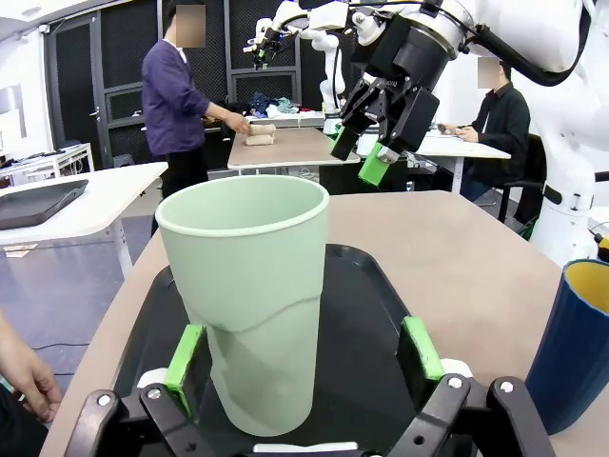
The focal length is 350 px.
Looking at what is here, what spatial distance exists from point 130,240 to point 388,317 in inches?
107.66

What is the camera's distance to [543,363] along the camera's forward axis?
186 mm

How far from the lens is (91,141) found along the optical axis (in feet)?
14.203

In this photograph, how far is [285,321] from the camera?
0.531ft

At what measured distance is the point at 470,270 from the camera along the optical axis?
1.340ft

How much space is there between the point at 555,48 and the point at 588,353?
1.007 ft

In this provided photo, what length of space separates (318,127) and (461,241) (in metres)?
2.832

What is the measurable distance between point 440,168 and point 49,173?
3.584m

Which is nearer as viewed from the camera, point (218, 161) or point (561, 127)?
point (561, 127)

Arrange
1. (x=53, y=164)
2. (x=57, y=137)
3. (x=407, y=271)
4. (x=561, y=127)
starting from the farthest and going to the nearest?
(x=57, y=137)
(x=53, y=164)
(x=561, y=127)
(x=407, y=271)

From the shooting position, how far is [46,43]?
352.2 centimetres

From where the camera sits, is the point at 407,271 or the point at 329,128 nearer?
the point at 407,271

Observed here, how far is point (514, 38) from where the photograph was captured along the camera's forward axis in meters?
0.279

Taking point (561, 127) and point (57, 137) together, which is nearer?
point (561, 127)

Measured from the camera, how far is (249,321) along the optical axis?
0.504ft

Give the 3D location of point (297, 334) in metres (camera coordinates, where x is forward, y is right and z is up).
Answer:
(0.172, -0.003, -0.051)

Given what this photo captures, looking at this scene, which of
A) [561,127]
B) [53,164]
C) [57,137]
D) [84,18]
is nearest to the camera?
[561,127]

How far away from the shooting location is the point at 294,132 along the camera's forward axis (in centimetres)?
227.6

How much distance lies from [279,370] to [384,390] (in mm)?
112

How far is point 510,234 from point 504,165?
1.951 meters

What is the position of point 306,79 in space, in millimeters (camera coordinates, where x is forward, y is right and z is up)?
(4250, 45, 2046)

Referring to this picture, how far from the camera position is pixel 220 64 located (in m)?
4.070

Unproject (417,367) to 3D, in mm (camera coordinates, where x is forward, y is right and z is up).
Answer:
(111, 40, -47)
